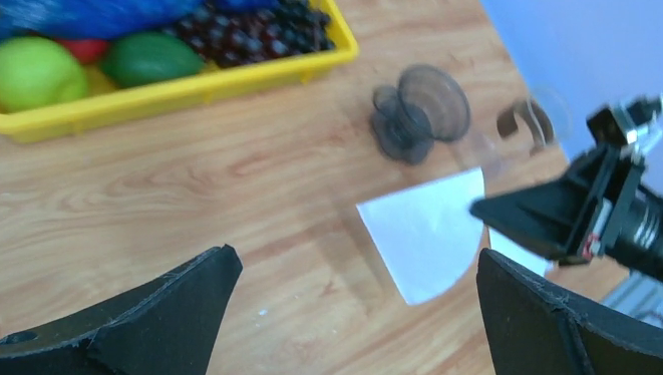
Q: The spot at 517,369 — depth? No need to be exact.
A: roughly 11 cm
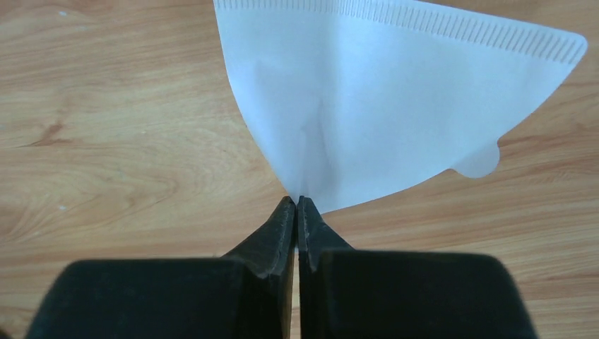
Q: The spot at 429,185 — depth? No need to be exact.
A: roughly 16 cm
